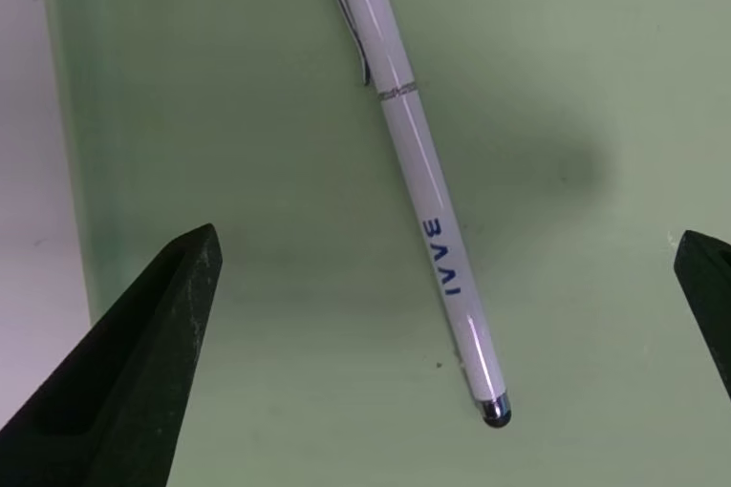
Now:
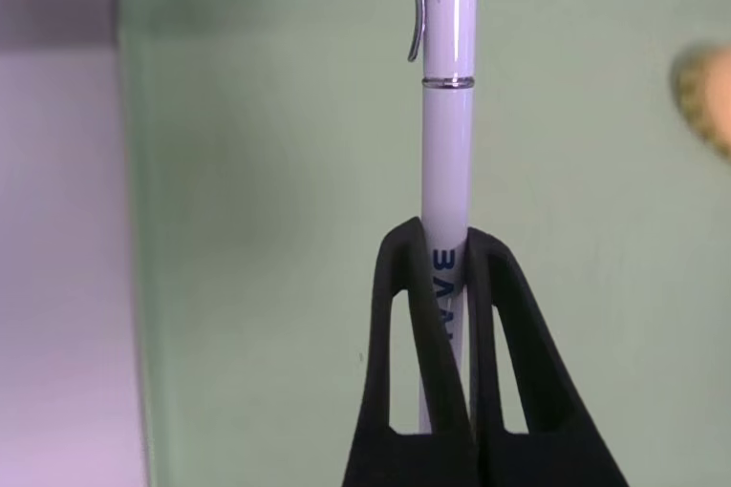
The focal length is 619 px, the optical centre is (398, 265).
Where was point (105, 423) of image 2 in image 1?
hidden
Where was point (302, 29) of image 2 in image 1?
out of view
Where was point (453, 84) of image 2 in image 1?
moved
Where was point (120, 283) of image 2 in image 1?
[51, 201]
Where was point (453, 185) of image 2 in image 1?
moved
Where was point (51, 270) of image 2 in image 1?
out of view
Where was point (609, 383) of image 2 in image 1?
out of view
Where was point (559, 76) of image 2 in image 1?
out of view
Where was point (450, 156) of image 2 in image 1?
moved
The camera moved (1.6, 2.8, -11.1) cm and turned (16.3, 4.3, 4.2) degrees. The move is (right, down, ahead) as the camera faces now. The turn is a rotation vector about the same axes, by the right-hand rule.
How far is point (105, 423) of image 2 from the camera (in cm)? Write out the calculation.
In image 1: hidden, so can't triangulate
Depth by eye ≈ 26.2 cm
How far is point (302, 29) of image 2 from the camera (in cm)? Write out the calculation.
In image 1: out of view, so can't triangulate
Depth by eye ≈ 26.4 cm
